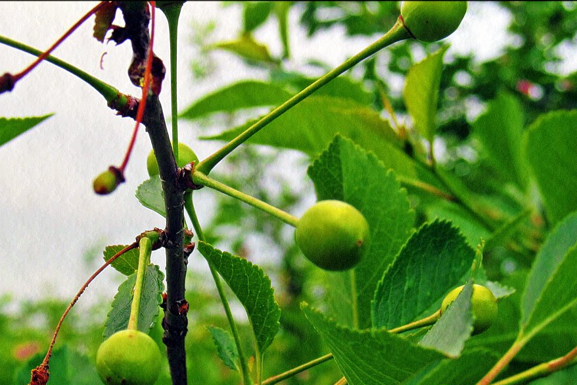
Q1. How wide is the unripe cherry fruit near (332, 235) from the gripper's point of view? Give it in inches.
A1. 0.4

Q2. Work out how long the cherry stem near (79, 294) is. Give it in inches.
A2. 1.0

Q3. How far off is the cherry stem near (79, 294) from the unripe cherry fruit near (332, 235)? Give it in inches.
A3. 1.8

